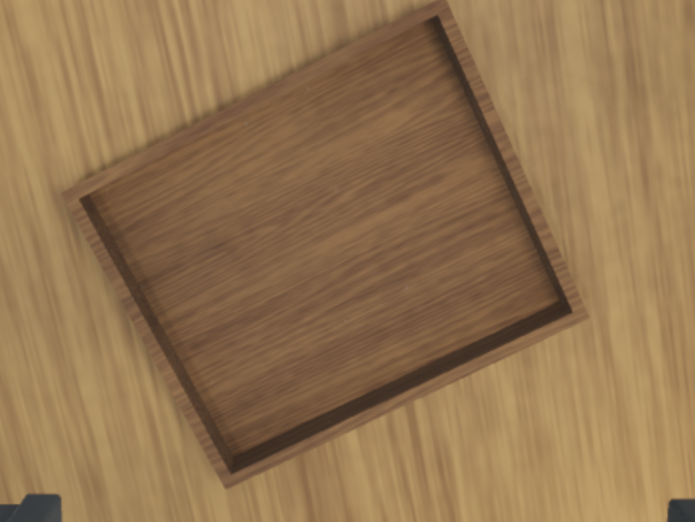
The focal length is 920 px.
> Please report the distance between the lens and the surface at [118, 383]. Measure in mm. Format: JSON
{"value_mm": 464}
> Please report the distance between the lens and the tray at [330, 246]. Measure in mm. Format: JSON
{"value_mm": 454}
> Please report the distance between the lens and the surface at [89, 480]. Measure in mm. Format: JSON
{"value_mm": 473}
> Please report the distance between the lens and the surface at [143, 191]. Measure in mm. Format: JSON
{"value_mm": 443}
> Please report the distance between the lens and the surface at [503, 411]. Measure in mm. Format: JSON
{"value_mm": 480}
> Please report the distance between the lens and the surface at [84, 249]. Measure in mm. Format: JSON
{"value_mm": 449}
